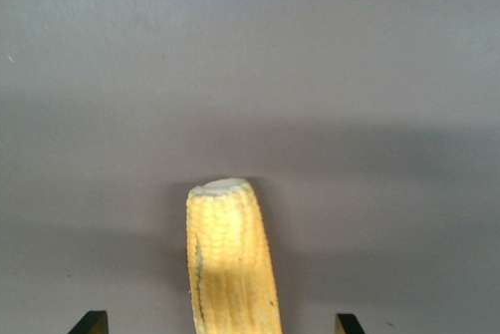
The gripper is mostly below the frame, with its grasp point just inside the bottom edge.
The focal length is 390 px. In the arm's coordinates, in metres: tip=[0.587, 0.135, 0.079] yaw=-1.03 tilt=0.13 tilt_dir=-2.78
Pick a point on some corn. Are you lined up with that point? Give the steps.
Corn: pixel (233, 290)
Spot straight below the gripper: (230, 278)
Offset right in the image: about 0.002 m
Offset up in the image: about -0.007 m
Image right, in the arm's axes = (cos(yaw), sin(yaw)) = (cos(-1.03), sin(-1.03)) = (0.515, -0.857)
Image up, in the arm's axes = (-sin(yaw), cos(yaw)) = (0.857, 0.515)
Move = offset right * image right + offset up * image up = 0.002 * (0.515, -0.857) + (-0.007) * (0.857, 0.515) = (-0.005, -0.005) m
New position = tip + move = (0.587, 0.135) + (-0.005, -0.005) = (0.582, 0.130) m
Length of the move = sqrt((-0.005)^2 + (-0.005)^2) = 0.007 m
Lined up (within 0.02 m)? 0.007 < 0.02, so yes
